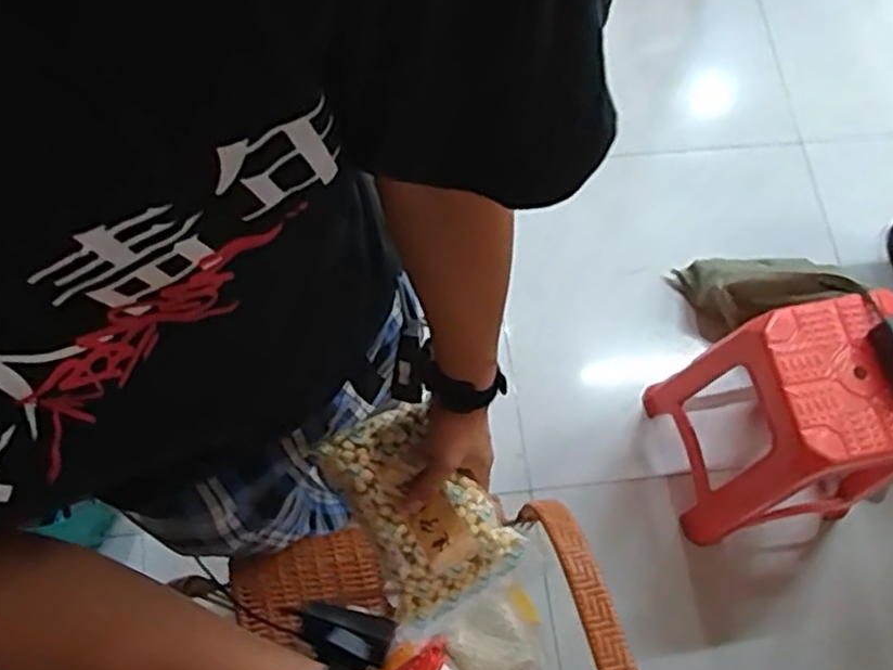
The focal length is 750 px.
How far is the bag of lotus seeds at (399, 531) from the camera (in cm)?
73.3
